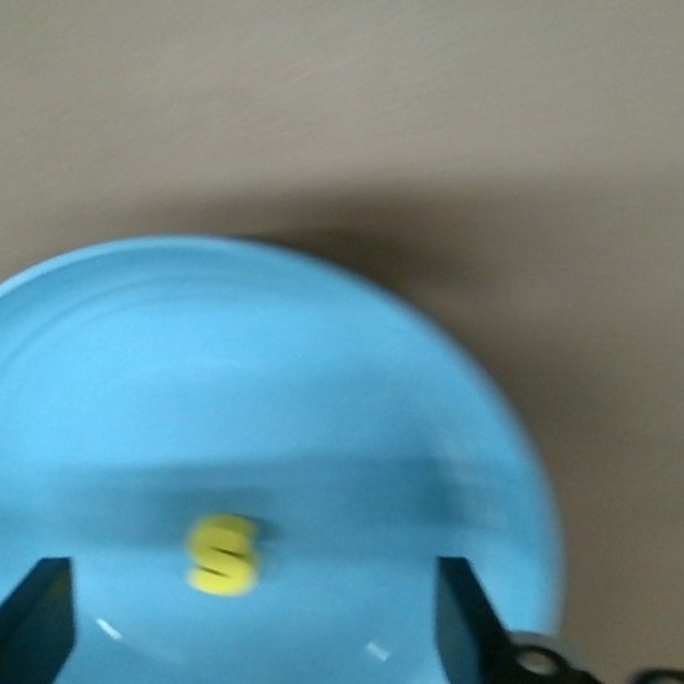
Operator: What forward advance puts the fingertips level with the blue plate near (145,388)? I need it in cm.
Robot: 3.3 cm
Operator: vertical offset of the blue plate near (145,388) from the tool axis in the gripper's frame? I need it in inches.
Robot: 1.6 in up
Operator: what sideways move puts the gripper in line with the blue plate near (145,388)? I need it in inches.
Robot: 1.4 in to the left
